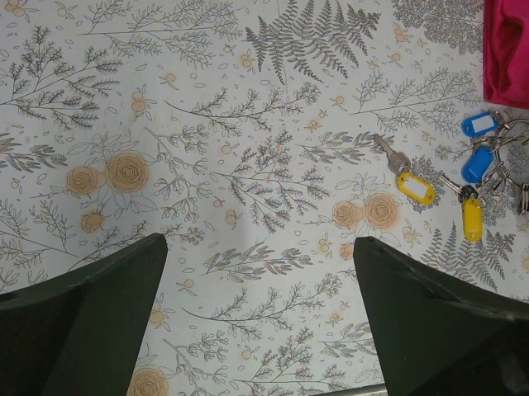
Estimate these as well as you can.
Which of the yellow key at x=410, y=185 or the blue key at x=476, y=125 sits with a smaller gap to the image's upper border?
Answer:
the blue key
If the items were listed from top to bottom as they appear in the image, would the yellow key at x=410, y=185 come before the blue key at x=476, y=125?
Answer:
no
